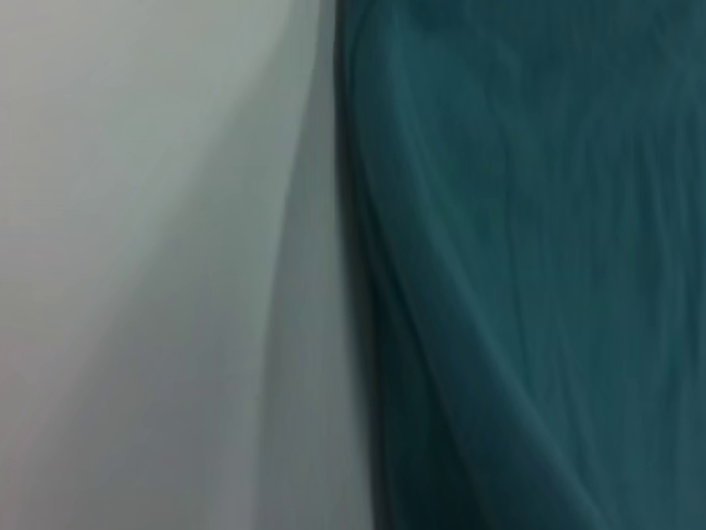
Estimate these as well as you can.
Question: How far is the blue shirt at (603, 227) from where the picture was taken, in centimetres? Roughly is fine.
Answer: 38 centimetres

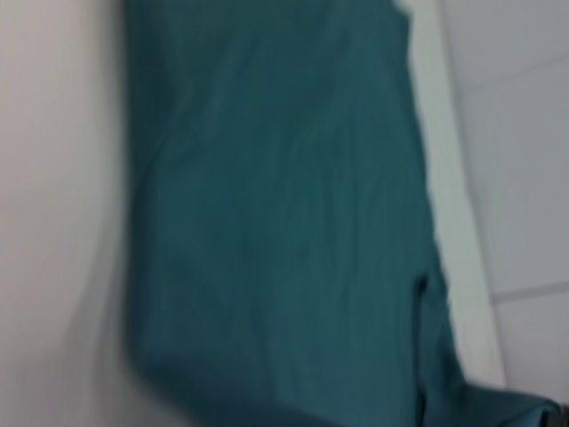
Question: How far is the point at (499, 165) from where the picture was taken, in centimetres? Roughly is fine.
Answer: 94 centimetres

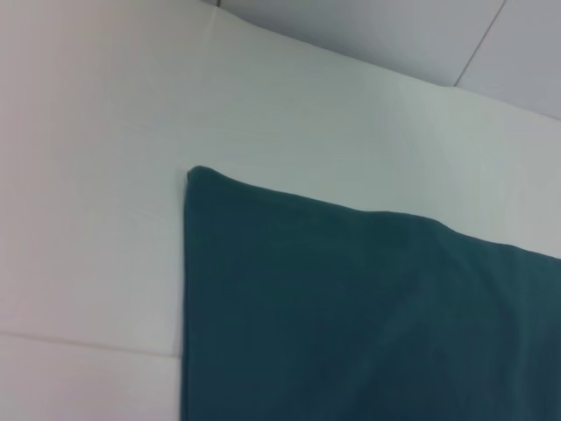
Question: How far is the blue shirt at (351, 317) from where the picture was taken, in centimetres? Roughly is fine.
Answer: 36 centimetres

